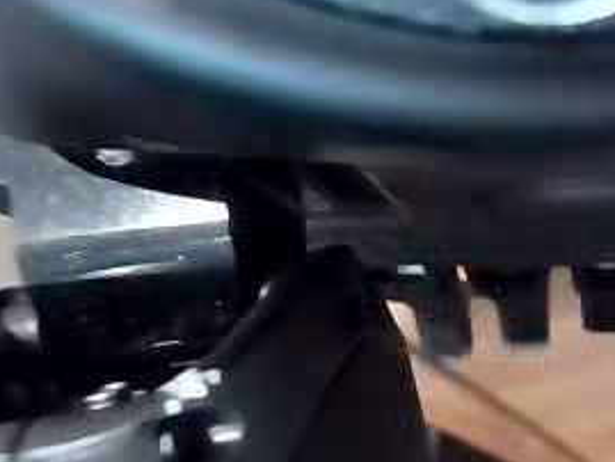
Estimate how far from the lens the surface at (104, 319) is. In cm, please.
Close to 6.6 centimetres.
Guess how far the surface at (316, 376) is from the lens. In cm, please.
About 6.2 centimetres.
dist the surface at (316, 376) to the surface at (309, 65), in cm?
They're about 2.6 centimetres apart.
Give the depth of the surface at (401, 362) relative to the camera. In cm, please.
Estimated at 7.4 centimetres.
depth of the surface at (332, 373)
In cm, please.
About 6.4 centimetres.
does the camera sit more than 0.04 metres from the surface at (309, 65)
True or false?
true
